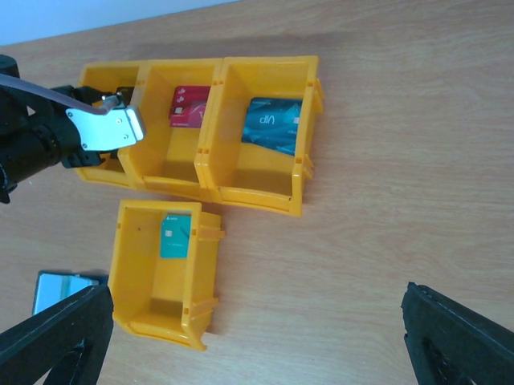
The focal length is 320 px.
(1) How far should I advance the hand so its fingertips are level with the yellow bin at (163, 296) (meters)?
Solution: 0.264 meters
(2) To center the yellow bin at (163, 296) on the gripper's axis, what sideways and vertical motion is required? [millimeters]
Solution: 133 millimeters left / 258 millimeters down
